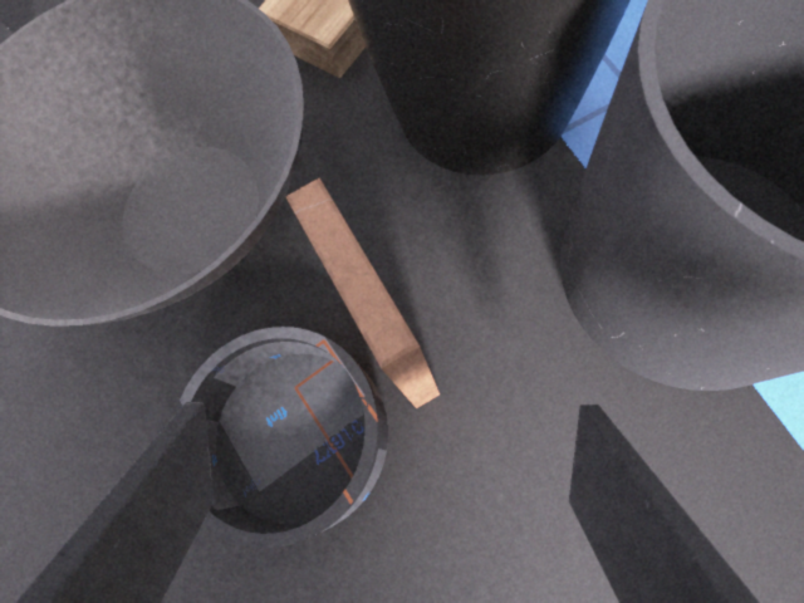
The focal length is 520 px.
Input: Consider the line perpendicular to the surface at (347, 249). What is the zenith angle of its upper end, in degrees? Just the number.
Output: 1
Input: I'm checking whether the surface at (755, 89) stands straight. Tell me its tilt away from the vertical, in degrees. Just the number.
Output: 1
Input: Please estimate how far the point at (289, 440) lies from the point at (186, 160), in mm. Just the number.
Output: 107
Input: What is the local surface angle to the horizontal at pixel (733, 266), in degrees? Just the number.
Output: 90
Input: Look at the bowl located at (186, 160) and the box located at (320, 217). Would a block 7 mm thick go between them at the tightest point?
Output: Yes.
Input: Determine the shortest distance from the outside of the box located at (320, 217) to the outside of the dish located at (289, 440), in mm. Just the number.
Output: 7
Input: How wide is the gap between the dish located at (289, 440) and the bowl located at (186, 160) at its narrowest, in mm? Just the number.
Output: 16
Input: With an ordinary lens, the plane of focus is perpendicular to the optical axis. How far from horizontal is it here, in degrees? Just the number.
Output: 19
